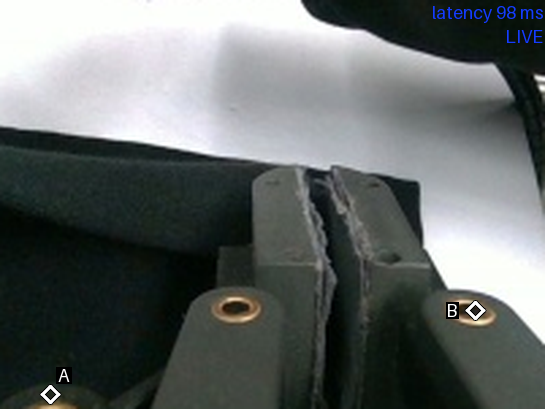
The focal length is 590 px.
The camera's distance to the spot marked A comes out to 0.060 m.
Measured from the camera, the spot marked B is 0.075 m away.
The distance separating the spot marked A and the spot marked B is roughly 0.051 m.
